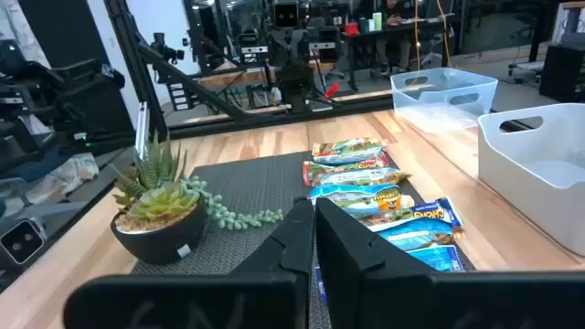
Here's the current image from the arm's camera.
**Question:** From fingertips to the white bin seen at [531, 159], what's the distance? Report lengths in cm. No need to be exact. Number only.
**Answer:** 45

